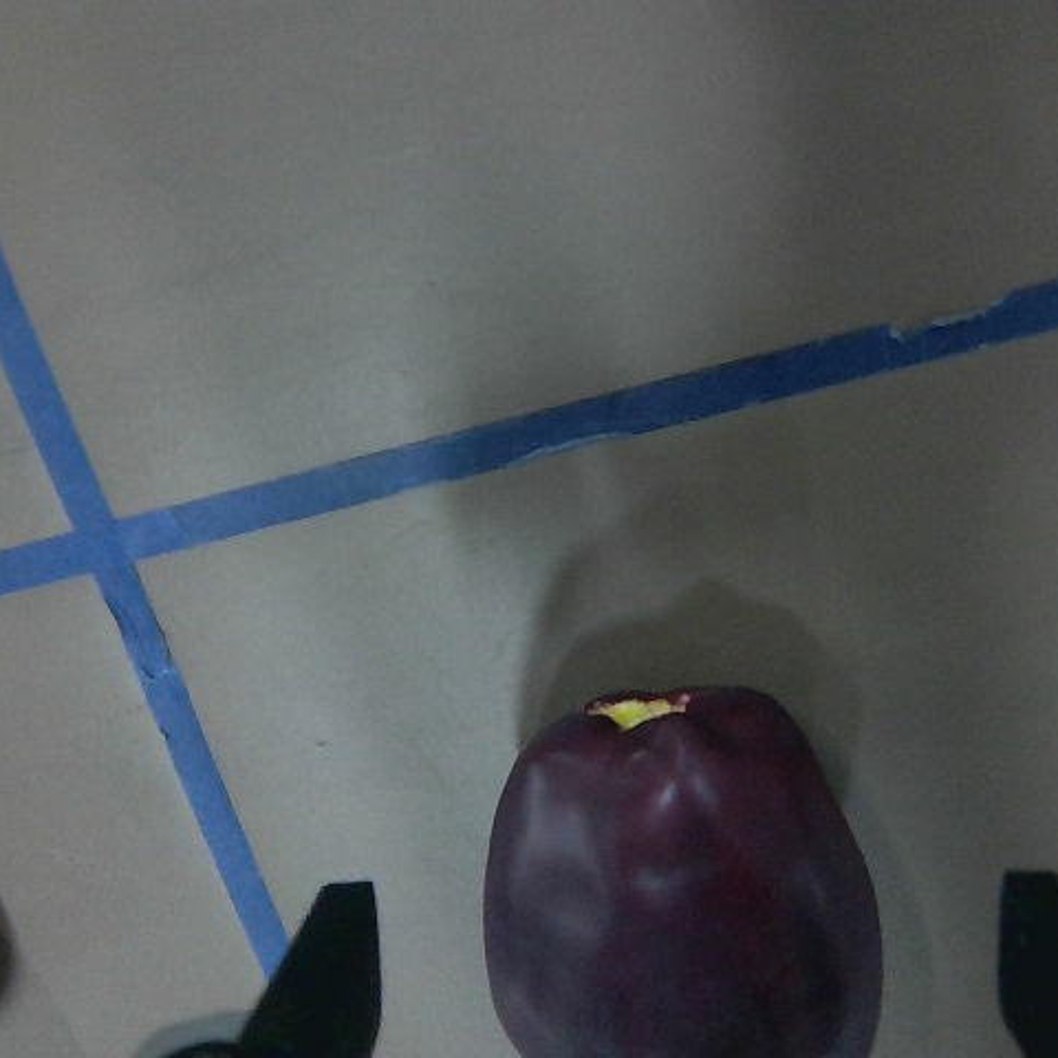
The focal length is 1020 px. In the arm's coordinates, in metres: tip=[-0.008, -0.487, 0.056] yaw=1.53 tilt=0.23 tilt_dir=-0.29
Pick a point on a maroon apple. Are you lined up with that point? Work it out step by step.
Maroon apple: pixel (684, 882)
Spot straight below the gripper: (681, 885)
Offset right in the image ≈ 0.001 m
Offset up in the image ≈ 0.000 m
Image right, in the arm's axes = (cos(yaw), sin(yaw)) = (cos(1.53), sin(1.53)) = (0.041, 0.999)
Image up, in the arm's axes = (-sin(yaw), cos(yaw)) = (-0.999, 0.041)
Move = offset right × image right + offset up × image up = 0.001 × (0.041, 0.999) + 0.000 × (-0.999, 0.041) = (0.000, 0.001) m
Goal = tip + move = (-0.008, -0.487) + (0.000, 0.001) = (-0.008, -0.486) m
Distance to move = √(0.000² + 0.001²) = 0.001 m
Lined up (within 0.02 m)? 0.001 < 0.02, so yes
